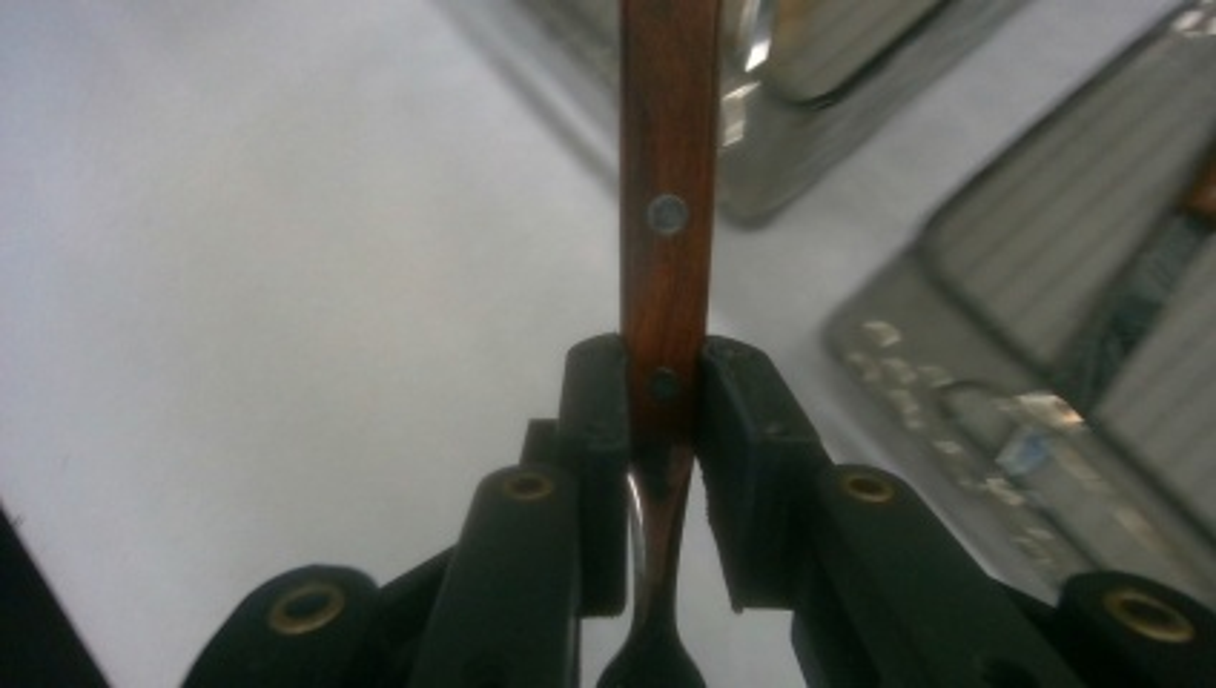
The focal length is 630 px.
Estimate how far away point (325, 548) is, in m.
0.195
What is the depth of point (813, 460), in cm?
7.2
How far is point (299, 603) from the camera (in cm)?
5.7
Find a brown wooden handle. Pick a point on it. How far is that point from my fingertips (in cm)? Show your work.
Where the fingertips would meet: at (656, 381), depth ≈ 11.2 cm
Brown wooden handle: at (669, 75), depth ≈ 7.4 cm
Ahead = object depth - fingertip depth = 7.4 - 11.2 = -3.8 cm
Right of the fingertips ≈ -0.1 cm
Down from the fingertips ≈ -3.9 cm
Straight-line distance = √(ahead² + right² + down²) = √((-3.8)² + (-0.1)² + (-3.9)²) = 5.4 cm
